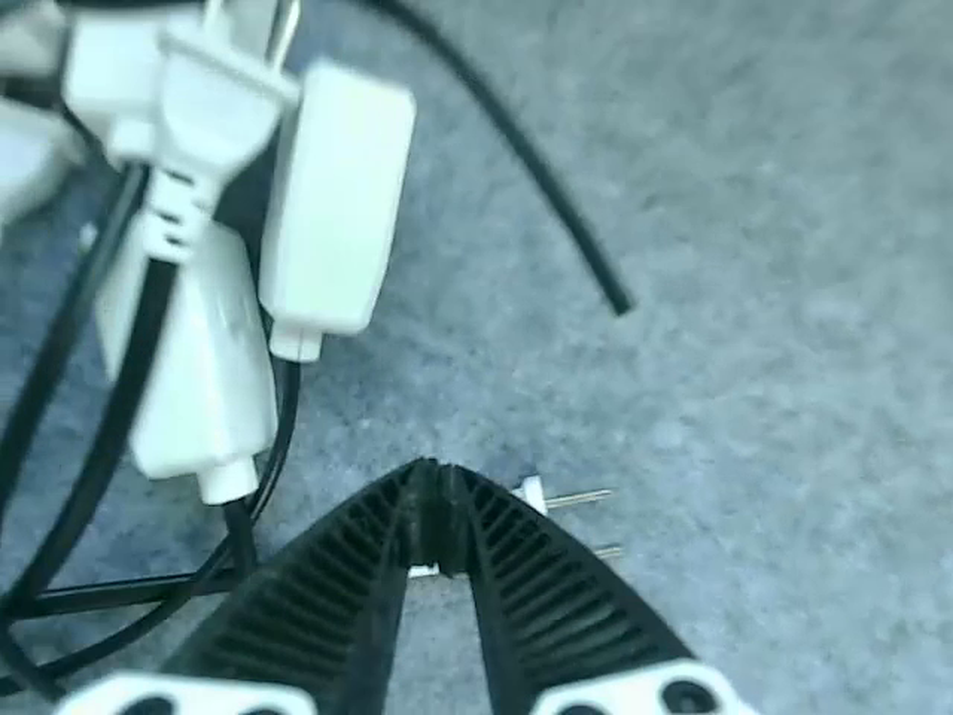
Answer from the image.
> Can you estimate how wide the white socket block located at <346, 145> actually is?
about 2.4 cm
> Can you estimate how long the white socket block located at <346, 145> is?
about 5.4 cm
> what depth is the white socket block located at <346, 145> at
about 11.9 cm
